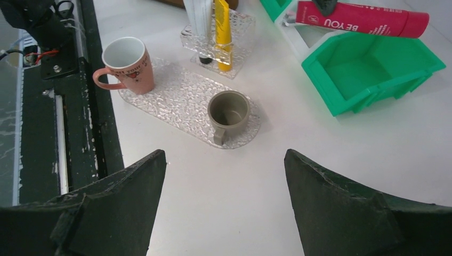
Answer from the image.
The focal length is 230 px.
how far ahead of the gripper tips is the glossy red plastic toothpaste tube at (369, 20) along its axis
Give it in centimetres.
19.4
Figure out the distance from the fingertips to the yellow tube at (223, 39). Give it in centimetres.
28.5
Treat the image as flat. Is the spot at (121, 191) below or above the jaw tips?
below
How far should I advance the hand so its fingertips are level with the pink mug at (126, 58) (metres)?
0.260
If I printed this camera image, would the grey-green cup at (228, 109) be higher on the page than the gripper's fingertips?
yes
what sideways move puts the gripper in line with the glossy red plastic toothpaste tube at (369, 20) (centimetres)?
17.4 to the right
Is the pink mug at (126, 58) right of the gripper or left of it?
left
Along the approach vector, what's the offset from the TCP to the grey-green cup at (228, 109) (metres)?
0.194
